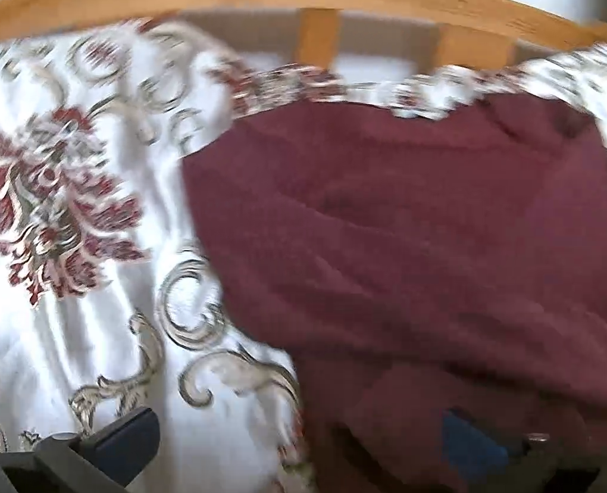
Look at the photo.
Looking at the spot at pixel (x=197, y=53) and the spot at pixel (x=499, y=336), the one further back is the spot at pixel (x=197, y=53).
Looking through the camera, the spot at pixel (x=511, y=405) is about 0.236 m away.
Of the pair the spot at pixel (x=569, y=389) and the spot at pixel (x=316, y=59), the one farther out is the spot at pixel (x=316, y=59).
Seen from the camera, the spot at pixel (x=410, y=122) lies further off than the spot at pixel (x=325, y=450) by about 0.225 m.
